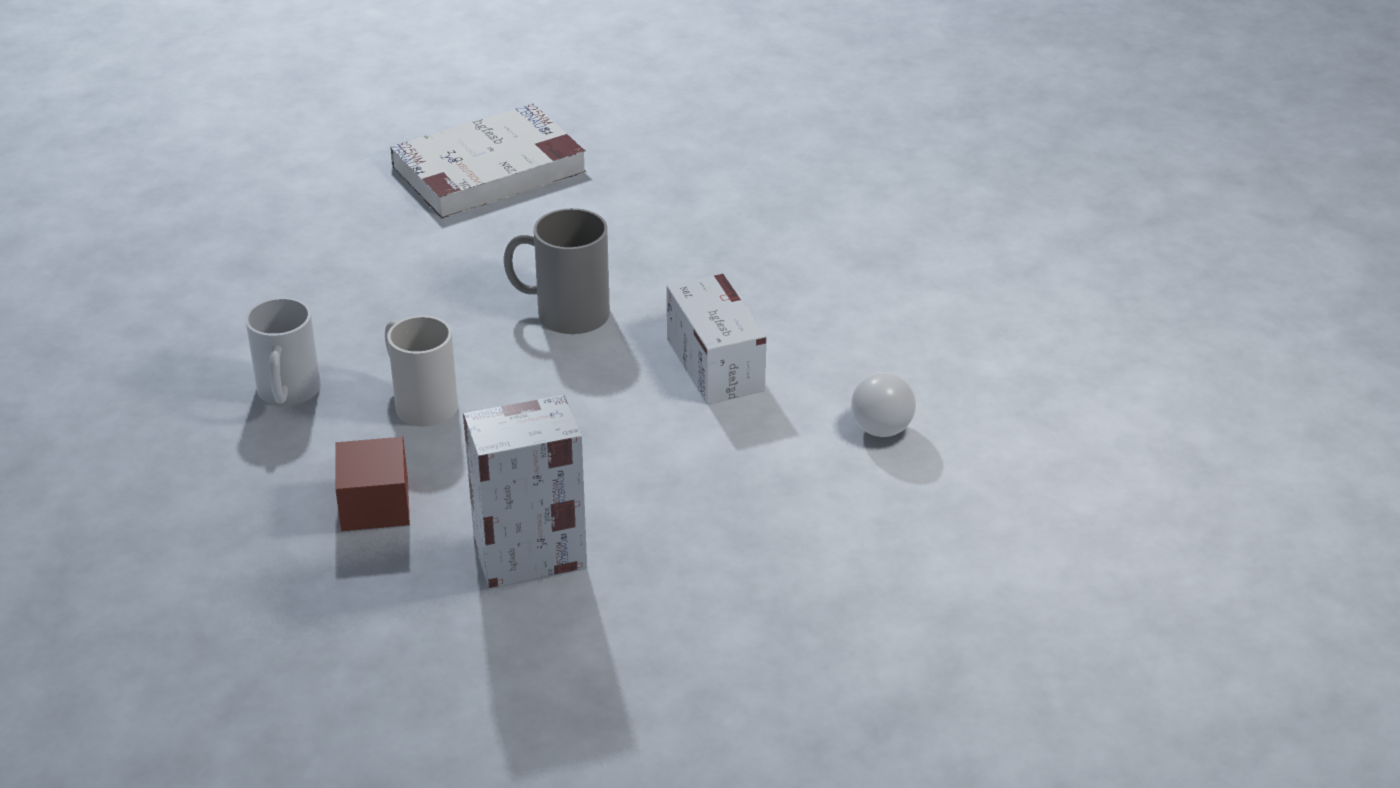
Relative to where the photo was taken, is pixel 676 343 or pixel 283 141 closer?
pixel 676 343

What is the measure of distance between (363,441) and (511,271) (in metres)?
0.323

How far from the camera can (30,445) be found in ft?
6.796

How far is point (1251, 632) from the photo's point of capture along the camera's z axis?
1.866 m

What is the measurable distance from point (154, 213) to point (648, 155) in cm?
60.2

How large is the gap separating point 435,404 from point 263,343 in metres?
0.186

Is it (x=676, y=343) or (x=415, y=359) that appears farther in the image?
(x=676, y=343)

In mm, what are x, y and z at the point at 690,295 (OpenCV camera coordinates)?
(-10, -105, 2160)

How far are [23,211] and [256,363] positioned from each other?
50.3 cm

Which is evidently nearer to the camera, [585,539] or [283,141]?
[585,539]

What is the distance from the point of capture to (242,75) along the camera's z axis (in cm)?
267.6

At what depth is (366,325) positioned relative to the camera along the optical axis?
2237mm

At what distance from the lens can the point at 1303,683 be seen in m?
1.816

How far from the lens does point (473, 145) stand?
2480 mm

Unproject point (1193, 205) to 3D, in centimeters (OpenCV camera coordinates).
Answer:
(59.4, -22.7, 243.7)

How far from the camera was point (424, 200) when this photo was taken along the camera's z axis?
243.6cm

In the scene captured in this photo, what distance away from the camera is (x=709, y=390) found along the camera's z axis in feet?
6.950
